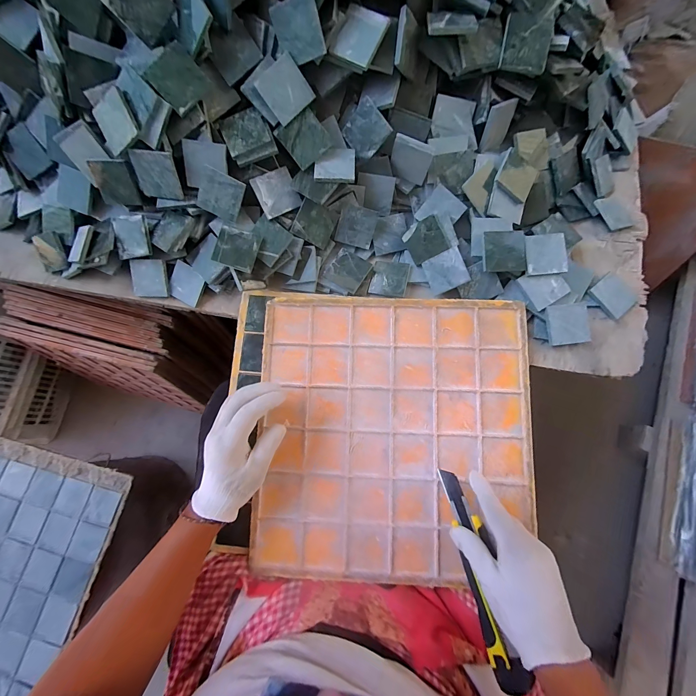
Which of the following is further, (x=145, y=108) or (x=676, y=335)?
(x=676, y=335)

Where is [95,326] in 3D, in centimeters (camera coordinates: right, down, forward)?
(-46.1, -3.9, 54.9)

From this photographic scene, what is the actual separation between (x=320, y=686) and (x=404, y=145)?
0.524 meters

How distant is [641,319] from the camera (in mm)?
382

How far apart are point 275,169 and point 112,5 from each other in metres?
0.193

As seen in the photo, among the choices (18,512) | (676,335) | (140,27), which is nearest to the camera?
(140,27)

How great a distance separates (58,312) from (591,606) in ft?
4.160

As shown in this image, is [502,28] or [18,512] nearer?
[502,28]

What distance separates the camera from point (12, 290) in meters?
0.544

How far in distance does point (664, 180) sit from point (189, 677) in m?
1.136

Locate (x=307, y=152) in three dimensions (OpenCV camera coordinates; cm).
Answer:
(-4.9, -23.5, 36.3)

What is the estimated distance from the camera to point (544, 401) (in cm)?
89.6

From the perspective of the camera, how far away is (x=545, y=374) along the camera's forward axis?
90.3 cm

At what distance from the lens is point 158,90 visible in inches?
12.43

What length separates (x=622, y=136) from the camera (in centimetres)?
43.1

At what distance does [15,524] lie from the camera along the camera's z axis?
1.504 ft

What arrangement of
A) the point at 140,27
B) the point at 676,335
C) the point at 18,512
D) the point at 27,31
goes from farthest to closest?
the point at 676,335
the point at 18,512
the point at 27,31
the point at 140,27

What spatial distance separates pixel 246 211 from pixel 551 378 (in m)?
0.934

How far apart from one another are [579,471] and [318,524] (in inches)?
31.64

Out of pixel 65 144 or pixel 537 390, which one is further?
pixel 537 390

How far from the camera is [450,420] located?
0.364 m

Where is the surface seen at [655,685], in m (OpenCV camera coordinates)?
(0.619, 0.680, 0.606)

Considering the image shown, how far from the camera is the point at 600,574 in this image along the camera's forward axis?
69.3cm
